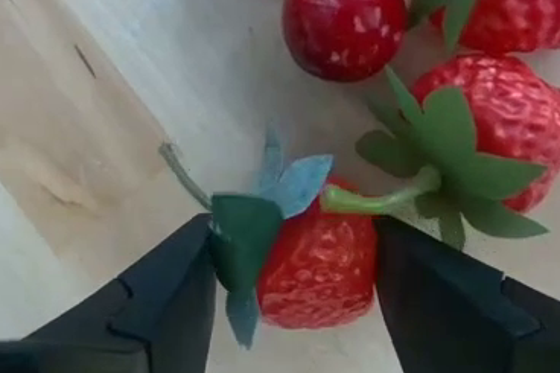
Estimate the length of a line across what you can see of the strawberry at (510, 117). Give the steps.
True size ≈ 2.8 cm
Endpoints: (458, 56), (557, 172)
Apparent size = √((557 - 458)² + (172 - 56)²) = 153 px
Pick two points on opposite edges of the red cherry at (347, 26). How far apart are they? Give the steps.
True size ≈ 2.4 cm
Endpoints: (284, 12), (401, 38)
Apparent size = √((401 - 284)² + (38 - 12)²) = 120 px
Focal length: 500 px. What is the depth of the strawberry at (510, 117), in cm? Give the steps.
Distance = focal length · true size / apparent size = 500 · 2.8 / 153 = 9.2 cm
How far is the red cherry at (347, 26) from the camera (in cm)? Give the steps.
Distance = focal length · true size / apparent size = 500 · 2.4 / 120 = 10.0 cm
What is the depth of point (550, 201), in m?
0.108
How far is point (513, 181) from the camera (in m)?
0.086
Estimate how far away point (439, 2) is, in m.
0.093
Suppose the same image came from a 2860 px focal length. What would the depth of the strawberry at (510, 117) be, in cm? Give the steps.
Distance = focal length · true size / apparent size = 2860 · 2.8 / 153 = 52.3 cm
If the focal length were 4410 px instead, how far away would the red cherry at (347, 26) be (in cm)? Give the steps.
Distance = focal length · true size / apparent size = 4410 · 2.4 / 120 = 88.2 cm
